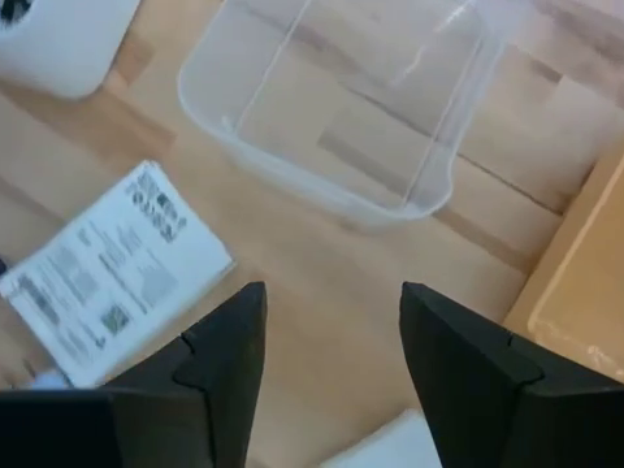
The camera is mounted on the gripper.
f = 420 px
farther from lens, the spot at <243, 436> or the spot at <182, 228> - the spot at <182, 228>
